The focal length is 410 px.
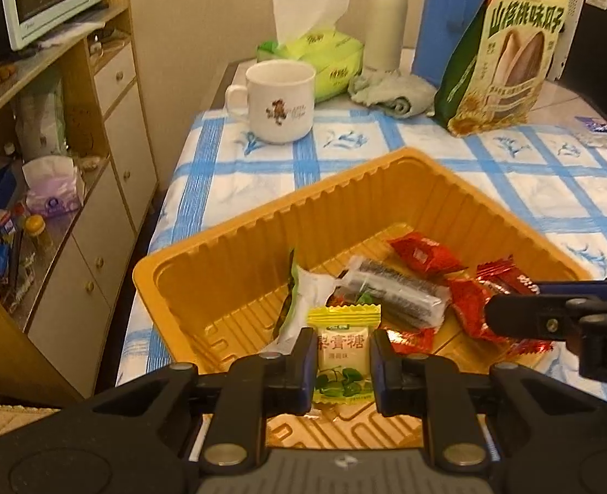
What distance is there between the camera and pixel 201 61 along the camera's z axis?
1.155 meters

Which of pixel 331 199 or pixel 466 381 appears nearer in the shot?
pixel 466 381

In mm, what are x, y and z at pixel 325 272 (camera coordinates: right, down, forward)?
(18, 21, 346)

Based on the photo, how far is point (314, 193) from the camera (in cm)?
31.9

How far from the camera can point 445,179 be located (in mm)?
341

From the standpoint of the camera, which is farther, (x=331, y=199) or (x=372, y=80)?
(x=372, y=80)

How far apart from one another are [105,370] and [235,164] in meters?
0.858

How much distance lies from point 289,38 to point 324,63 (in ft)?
0.204

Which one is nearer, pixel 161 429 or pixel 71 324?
pixel 161 429

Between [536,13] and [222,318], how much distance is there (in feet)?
1.727

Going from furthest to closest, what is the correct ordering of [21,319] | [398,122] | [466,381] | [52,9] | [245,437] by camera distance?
1. [52,9]
2. [21,319]
3. [398,122]
4. [466,381]
5. [245,437]

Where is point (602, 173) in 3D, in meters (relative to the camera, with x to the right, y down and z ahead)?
(0.443, -0.109, 0.482)

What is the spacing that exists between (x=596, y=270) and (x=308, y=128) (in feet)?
1.228

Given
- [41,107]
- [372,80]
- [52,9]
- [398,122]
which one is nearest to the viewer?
[398,122]

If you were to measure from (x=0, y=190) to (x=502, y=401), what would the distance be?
3.364 feet

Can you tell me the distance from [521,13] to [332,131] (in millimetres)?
301

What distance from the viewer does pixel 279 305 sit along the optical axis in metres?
0.321

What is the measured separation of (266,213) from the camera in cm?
30.1

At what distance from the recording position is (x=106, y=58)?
3.084ft

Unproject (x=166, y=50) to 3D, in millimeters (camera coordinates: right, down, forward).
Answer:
(-443, -608, 1124)

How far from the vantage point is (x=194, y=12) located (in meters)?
1.045

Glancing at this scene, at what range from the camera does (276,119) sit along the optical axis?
453 mm

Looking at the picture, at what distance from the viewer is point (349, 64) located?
559mm
